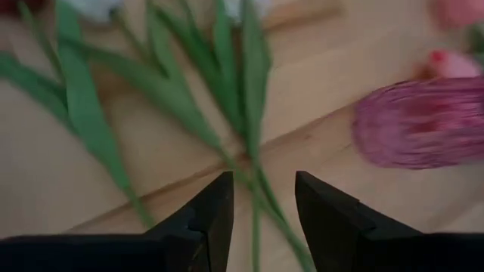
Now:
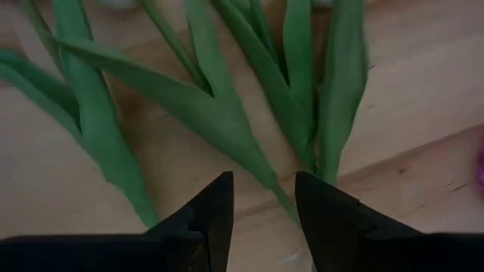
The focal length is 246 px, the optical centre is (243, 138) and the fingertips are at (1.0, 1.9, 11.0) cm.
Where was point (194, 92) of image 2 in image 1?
[156, 75]
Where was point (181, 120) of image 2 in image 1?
[145, 99]
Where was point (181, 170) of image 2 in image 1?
[146, 141]
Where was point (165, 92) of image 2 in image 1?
[135, 75]
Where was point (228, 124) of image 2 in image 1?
[180, 101]
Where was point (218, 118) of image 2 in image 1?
[173, 96]
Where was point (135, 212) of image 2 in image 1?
[112, 181]
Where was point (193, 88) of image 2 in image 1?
[155, 71]
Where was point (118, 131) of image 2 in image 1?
[100, 107]
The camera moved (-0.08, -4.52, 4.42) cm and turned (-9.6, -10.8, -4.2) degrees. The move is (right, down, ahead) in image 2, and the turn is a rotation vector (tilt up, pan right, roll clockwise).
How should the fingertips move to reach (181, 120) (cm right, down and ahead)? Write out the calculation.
Same point in image 1: (145, 99)
Lens distortion: small
With the camera's turn undone = (145, 99) rotated by (9.6, 10.8, 4.2) degrees = (197, 53)
Parallax in y = 53 - 120 = -67 px
Pixels from centre = 53 - 138 = -85 px
Depth = (focal length * move down - pixels from centre * move ahead) / parallax = (246 * (-4.52) - (-85) * 4.42) / (-67) = (-1111.92 - (-375.7)) / (-67) = -736.22 / (-67) = 11.0 cm
Right of the camera = (x - centre x) * depth / focal length = (181 - 243) * 11.0 / 246 = -2.8 cm
Down from the camera = (y - centre y) * depth / focal length = (120 - 138) * 11.0 / 246 = -0.8 cm
From the fingertips = (right, down, depth) - fingertips = (-2.8, -0.8, 11.0) - (1.0, 1.9, 11.0) = (-3.8, -2.7, 0.0) cm
Between the fingers? no
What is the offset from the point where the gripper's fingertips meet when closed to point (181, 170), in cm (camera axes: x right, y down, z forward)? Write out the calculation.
Same point in image 1: (146, 141)
Lens distortion: small
With the camera's turn undone = (146, 141) rotated by (9.6, 10.8, 4.2) degrees = (197, 95)
Parallax in y = 95 - 170 = -75 px
Pixels from centre = 95 - 138 = -43 px
Depth = (focal length * move down - pixels from centre * move ahead) / parallax = (246 * (-4.52) - (-43) * 4.42) / (-75) = (-1111.92 - (-190.06)) / (-75) = -921.86 / (-75) = 12.3 cm
Right of the camera = (x - centre x) * depth / focal length = (181 - 243) * 12.3 / 246 = -3.1 cm
Down from the camera = (y - centre y) * depth / focal length = (170 - 138) * 12.3 / 246 = 1.6 cm
From the fingertips = (right, down, depth) - fingertips = (-3.1, 1.6, 12.3) - (1.0, 1.9, 11.0) = (-4.1, -0.3, 1.3) cm
Between the fingers? maybe
